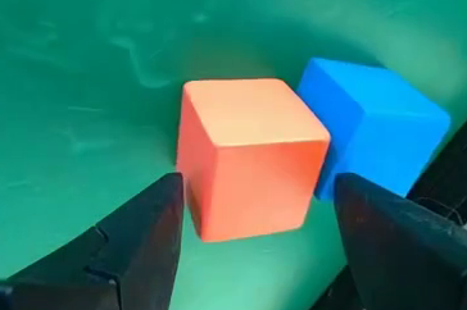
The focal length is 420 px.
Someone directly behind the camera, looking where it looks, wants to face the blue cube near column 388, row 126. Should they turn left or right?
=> right
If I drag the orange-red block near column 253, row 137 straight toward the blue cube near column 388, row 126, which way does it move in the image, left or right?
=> right
